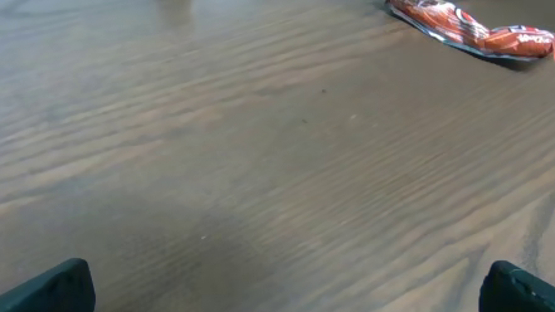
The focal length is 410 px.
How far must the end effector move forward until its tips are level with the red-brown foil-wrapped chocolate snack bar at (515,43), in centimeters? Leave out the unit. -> 28.1
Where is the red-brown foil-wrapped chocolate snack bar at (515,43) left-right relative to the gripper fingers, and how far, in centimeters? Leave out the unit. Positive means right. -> 19.9
